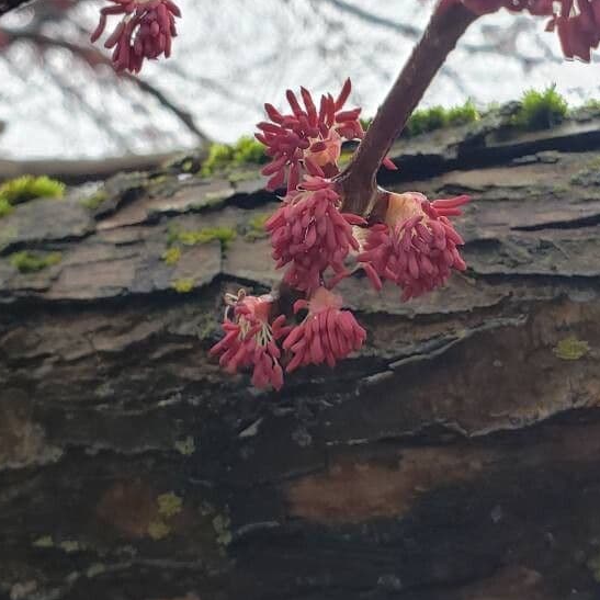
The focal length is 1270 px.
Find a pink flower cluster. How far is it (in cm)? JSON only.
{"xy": [329, 247], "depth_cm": 16.4}
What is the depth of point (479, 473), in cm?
22.0
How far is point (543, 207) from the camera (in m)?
0.234
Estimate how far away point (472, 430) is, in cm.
21.9
